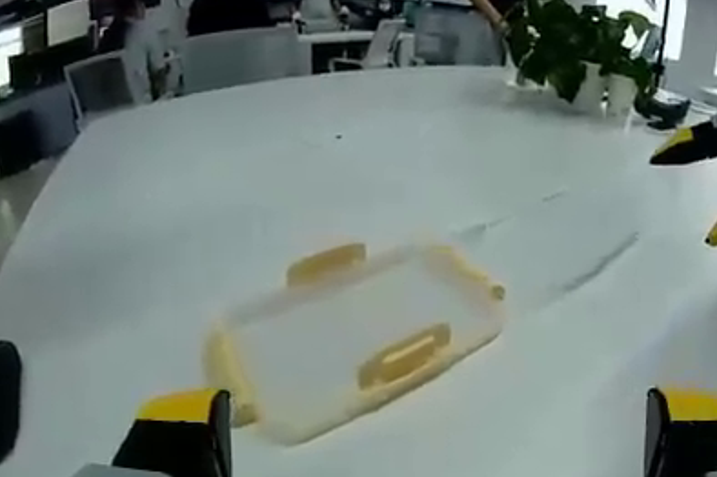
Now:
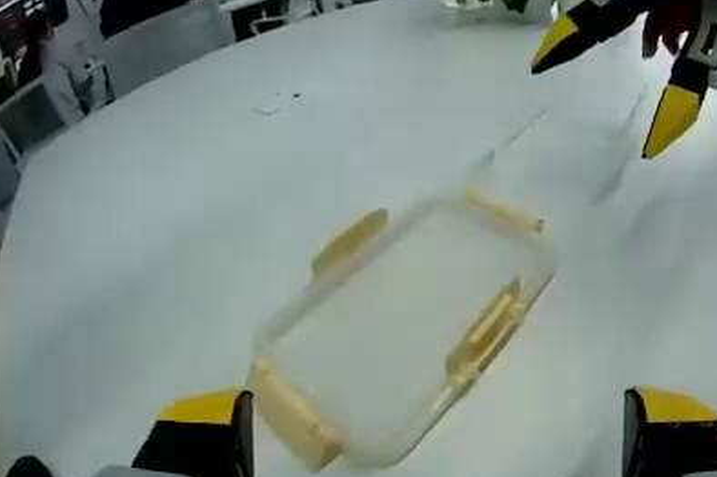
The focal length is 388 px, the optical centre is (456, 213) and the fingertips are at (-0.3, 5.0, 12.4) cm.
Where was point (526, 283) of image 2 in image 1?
[461, 335]
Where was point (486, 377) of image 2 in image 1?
[400, 402]
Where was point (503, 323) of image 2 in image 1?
[423, 358]
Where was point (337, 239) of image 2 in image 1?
[314, 256]
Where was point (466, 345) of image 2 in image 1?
[379, 363]
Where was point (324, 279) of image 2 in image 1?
[296, 289]
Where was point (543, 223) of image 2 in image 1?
[503, 291]
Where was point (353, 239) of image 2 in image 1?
[329, 262]
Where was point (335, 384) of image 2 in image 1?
[269, 371]
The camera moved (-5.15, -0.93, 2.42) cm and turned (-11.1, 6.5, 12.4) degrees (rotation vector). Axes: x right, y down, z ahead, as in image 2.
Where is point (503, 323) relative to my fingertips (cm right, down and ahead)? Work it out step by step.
Same point in image 1: (423, 358)
Lens distortion: small
Without the rotation = (423, 358) rotated by (11.1, -6.5, -12.4) degrees = (404, 287)
Disparity in x = 404 − 503 = -99 px
Pixels from centre = 404 − 456 = -52 px
Depth = (focal length × move right − pixels from centre × move ahead) / disparity = (388 × (-5.15) − (-52) × 2.42) / (-99) = (-1998.2 − (-125.84)) / (-99) = -1872.36 / (-99) = 18.9 cm
Right of the camera = (x − centre x) × depth / focal length = (503 − 456) × 18.9 / 388 = 2.3 cm
Down from the camera = (y − centre y) × depth / focal length = (323 − 213) × 18.9 / 388 = 5.4 cm
From the fingertips = (right, down, depth) − fingertips = (2.3, 5.4, 18.9) − (-0.3, 5.0, 12.4) = (2.6, 0.4, 6.5) cm
Between the fingers? no
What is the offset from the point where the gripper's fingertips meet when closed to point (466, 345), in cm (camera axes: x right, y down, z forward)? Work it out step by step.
Same point in image 1: (379, 363)
Lens distortion: small
Without the rotation = (379, 363) rotated by (11.1, -6.5, -12.4) degrees = (363, 302)
Disparity in x = 363 − 466 = -103 px
Pixels from centre = 363 − 456 = -93 px
Depth = (focal length × move right − pixels from centre × move ahead) / disparity = (388 × (-5.15) − (-93) × 2.42) / (-103) = (-1998.2 − (-225.06)) / (-103) = -1773.14 / (-103) = 17.2 cm
Right of the camera ≈ 0.5 cm
Down from the camera ≈ 6.1 cm
From the fingertips = (right, down, depth) − fingertips = (0.5, 6.1, 17.2) − (-0.3, 5.0, 12.4) = (0.8, 1.1, 4.8) cm
Between the fingers? no
